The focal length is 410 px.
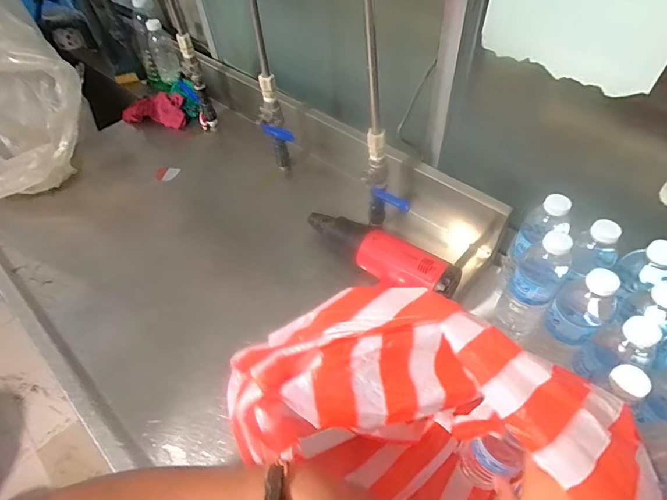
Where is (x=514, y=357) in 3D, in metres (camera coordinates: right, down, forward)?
(0.142, 0.084, 0.320)

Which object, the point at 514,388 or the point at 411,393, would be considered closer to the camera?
the point at 514,388

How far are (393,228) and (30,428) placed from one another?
151.4 centimetres

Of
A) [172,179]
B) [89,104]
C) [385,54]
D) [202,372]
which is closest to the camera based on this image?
[202,372]

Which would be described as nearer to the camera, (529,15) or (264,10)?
(529,15)

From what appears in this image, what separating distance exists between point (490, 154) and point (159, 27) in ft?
2.832

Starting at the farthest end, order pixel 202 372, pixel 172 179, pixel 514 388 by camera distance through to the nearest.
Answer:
pixel 172 179 > pixel 202 372 > pixel 514 388

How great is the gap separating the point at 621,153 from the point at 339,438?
59.9cm

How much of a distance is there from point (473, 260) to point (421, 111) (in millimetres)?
261

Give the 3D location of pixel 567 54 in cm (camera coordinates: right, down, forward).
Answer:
(27.1, -22.7, 47.4)

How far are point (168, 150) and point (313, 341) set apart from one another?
817 millimetres

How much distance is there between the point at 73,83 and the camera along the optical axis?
2.761 ft

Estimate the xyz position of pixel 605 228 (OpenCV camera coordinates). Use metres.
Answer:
(0.337, -0.027, 0.507)

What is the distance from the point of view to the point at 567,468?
0.284 meters

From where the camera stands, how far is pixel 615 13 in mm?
417

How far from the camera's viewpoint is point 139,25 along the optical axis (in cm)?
100.8

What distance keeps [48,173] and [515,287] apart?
94.3 centimetres

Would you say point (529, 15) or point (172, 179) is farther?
point (172, 179)

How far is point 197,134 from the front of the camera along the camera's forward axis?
99.4cm

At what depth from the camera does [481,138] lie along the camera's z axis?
0.647 meters

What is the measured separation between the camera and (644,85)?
0.434 m

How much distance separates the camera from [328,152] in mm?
904

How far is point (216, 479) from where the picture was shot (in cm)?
32.1
